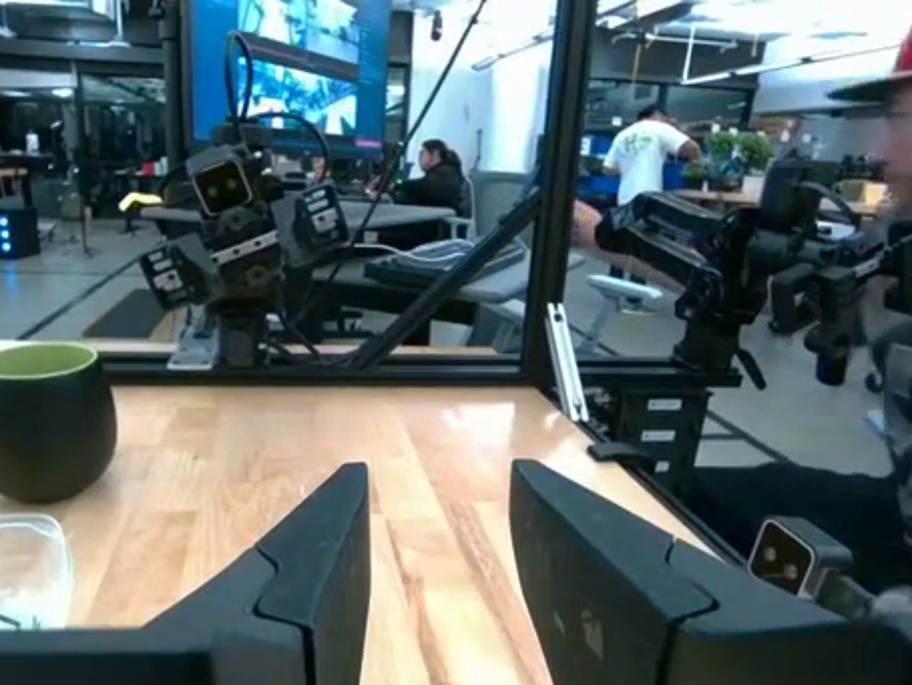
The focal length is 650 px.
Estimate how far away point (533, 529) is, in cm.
9.3
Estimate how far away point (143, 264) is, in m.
0.567
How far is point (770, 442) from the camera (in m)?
2.687
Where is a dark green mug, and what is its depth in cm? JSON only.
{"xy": [37, 402], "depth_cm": 45.0}
